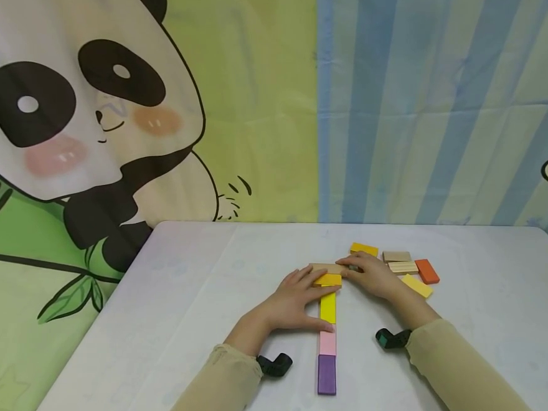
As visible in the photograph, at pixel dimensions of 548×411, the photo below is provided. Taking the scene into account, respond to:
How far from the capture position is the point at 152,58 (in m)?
0.537

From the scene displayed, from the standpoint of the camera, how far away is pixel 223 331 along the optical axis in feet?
1.818

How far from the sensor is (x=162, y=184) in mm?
746

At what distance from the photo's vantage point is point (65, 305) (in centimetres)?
54.8

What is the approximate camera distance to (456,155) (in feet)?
1.901

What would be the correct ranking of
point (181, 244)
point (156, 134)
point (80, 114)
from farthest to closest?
point (181, 244)
point (156, 134)
point (80, 114)

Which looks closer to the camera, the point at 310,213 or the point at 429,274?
the point at 429,274

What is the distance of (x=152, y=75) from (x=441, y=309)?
2.402 ft

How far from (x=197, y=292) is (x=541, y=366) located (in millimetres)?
642

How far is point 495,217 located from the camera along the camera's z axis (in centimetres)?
68.0

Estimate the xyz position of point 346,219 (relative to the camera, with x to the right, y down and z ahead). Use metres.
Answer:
(0.190, 0.041, 0.742)

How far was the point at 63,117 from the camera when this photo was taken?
52.8 centimetres

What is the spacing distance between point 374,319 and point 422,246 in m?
0.243

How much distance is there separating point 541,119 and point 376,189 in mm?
344

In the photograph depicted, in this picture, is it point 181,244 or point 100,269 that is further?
point 181,244

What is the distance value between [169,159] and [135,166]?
0.080 metres

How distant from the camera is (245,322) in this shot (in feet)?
1.664

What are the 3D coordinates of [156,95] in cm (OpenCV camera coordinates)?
(-22.3, -23.4, 58.7)

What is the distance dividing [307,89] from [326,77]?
0.041 m

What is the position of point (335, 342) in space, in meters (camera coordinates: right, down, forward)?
(0.109, 0.270, 0.505)

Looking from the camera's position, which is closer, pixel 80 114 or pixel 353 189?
pixel 80 114

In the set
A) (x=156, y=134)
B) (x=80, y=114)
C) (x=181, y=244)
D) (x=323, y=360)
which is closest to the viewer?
(x=323, y=360)

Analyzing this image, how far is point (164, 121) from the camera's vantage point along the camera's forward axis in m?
0.625
